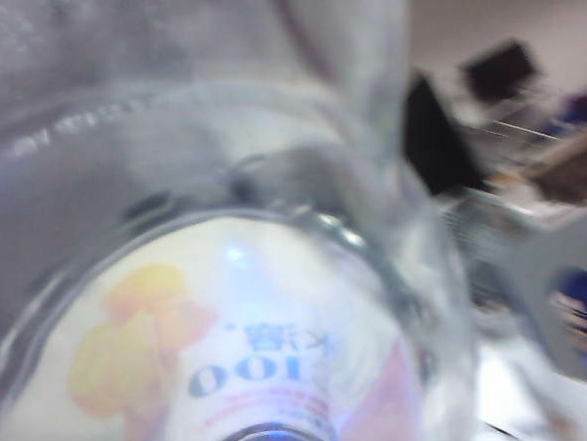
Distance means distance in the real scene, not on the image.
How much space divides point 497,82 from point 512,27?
610 millimetres

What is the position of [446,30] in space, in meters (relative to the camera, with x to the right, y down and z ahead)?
(1.297, -1.605, 3.857)

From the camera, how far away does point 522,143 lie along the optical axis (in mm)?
3600

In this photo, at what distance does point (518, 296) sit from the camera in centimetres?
57.6

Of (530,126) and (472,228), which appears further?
(530,126)

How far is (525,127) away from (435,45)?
101.0cm

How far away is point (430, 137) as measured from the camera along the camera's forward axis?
128.8 centimetres

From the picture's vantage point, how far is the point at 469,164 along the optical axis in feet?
3.867

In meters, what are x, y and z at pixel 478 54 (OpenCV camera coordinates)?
(1.524, -1.365, 3.754)

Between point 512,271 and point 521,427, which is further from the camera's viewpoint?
point 512,271

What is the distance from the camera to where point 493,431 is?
492mm

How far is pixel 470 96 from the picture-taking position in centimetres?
363.5

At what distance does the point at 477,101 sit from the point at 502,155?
47.2cm

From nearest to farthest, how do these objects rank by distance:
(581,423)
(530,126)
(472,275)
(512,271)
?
1. (581,423)
2. (512,271)
3. (472,275)
4. (530,126)

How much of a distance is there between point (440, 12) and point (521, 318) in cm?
390.1

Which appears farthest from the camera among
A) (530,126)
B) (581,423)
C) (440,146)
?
(530,126)

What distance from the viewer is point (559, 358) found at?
570 millimetres

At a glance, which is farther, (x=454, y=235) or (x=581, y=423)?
(x=454, y=235)

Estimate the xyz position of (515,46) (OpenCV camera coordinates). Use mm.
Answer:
(1766, -1382, 3628)

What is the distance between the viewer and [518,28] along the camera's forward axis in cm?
381.8

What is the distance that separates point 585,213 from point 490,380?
0.803 feet

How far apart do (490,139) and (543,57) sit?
88.7 cm

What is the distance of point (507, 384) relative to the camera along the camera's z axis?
22.29 inches
